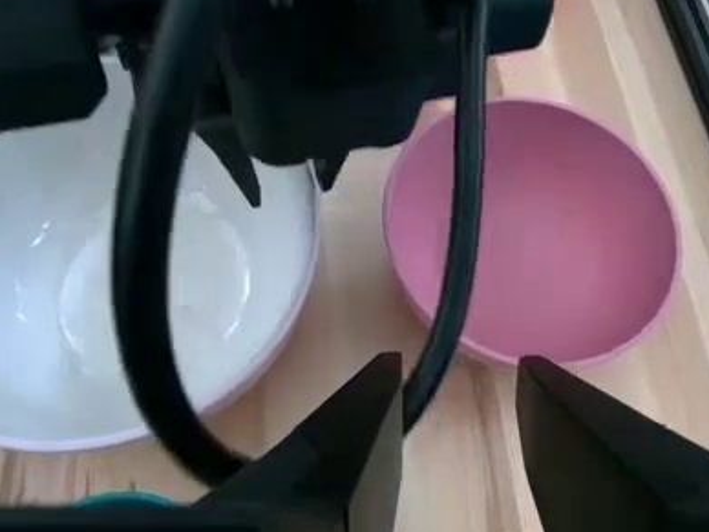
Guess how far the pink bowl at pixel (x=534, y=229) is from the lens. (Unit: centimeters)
35.8
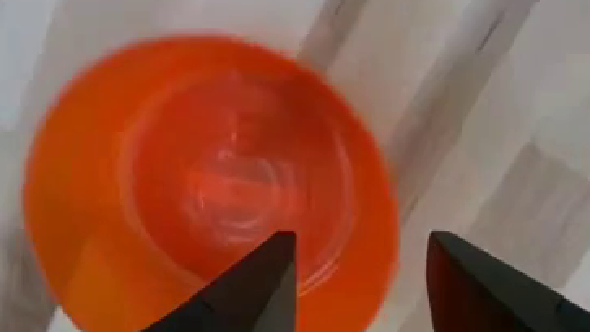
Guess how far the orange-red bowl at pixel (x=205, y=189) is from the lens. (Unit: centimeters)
20.5
